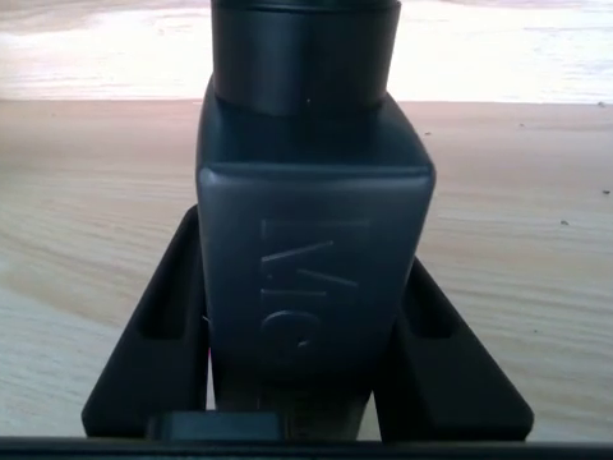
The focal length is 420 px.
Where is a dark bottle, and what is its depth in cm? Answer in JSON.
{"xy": [318, 173], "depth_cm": 6.0}
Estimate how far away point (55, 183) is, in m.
0.306
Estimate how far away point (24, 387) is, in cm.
16.2
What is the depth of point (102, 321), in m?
0.186
